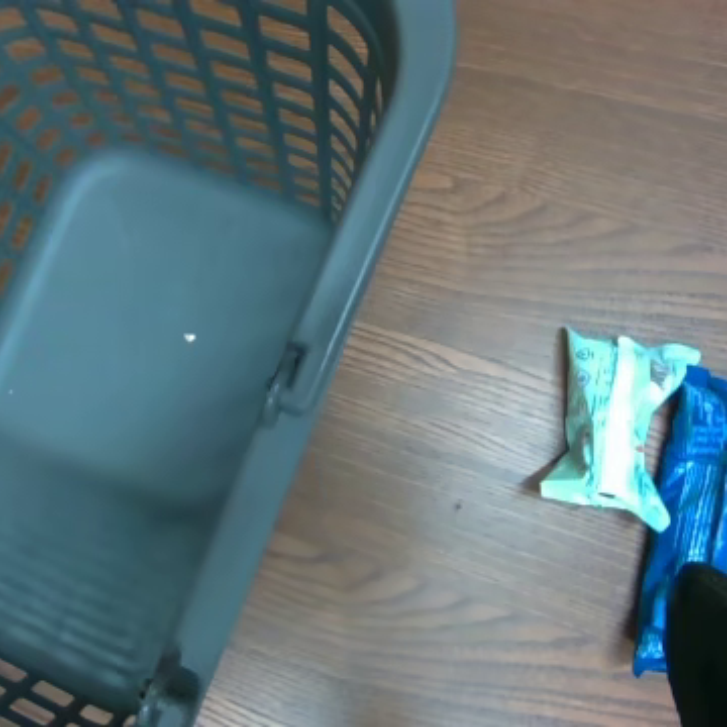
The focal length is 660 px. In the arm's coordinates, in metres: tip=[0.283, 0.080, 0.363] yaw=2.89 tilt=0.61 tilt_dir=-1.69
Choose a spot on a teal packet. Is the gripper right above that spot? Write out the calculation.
Teal packet: at (614, 412)
Going straight down, the gripper lands at: (359, 492)
Offset right in the image ~ 0.160 m
Offset up in the image ~ 0.052 m
Image right, in the arm's axes = (cos(yaw), sin(yaw)) = (cos(2.89), sin(2.89)) = (-0.969, 0.249)
Image up, in the arm's axes = (-sin(yaw), cos(yaw)) = (-0.249, -0.969)
Move = offset right * image right + offset up * image up = 0.160 * (-0.969, 0.249) + 0.052 * (-0.249, -0.969) = (-0.168, -0.011) m
Goal = tip + move = (0.283, 0.080) + (-0.168, -0.011) = (0.115, 0.069) m
Distance to move = sqrt((-0.168)**2 + (-0.011)**2) = 0.168 m
Lined up (within 0.02 m)? 0.168 >= 0.02, so no
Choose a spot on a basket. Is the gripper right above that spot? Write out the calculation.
Basket: at (69, 322)
Going straight down, the gripper lands at: (359, 492)
Offset right in the image ~ -0.209 m
Offset up in the image ~ 0.120 m
Image right, in the arm's axes = (cos(yaw), sin(yaw)) = (cos(2.89), sin(2.89)) = (-0.969, 0.249)
Image up, in the arm's axes = (-sin(yaw), cos(yaw)) = (-0.249, -0.969)
Move = offset right * image right + offset up * image up = -0.209 * (-0.969, 0.249) + 0.120 * (-0.249, -0.969) = (0.173, -0.168) m
Goal = tip + move = (0.283, 0.080) + (0.173, -0.168) = (0.456, -0.088) m
Distance to move = sqrt(0.173**2 + (-0.168)**2) = 0.241 m
Lined up (within 0.02 m)? 0.241 >= 0.02, so no
